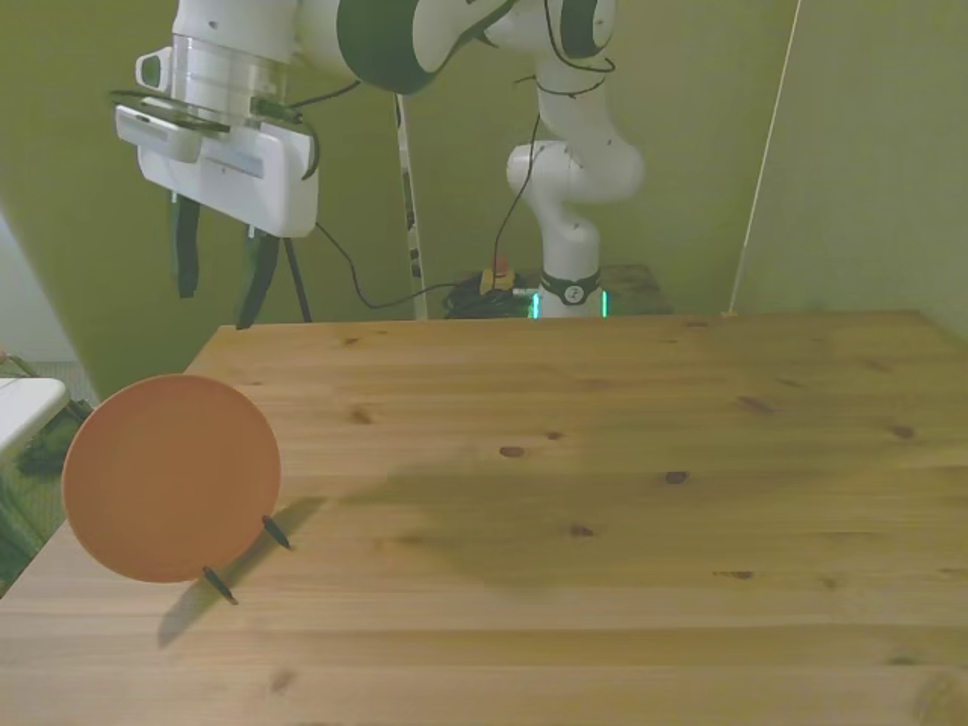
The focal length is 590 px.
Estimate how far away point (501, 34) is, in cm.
80.0
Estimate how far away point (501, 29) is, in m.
0.794
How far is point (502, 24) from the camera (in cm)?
78.7
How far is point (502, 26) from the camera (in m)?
0.789
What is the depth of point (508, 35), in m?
0.795
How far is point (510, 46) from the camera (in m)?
0.815
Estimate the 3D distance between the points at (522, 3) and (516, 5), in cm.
1.0
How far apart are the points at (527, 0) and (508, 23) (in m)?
0.042
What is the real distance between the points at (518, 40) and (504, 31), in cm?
2.2
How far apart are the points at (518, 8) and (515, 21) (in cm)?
1.9
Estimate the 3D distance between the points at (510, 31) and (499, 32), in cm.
1.9
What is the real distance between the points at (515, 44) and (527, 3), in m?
0.063
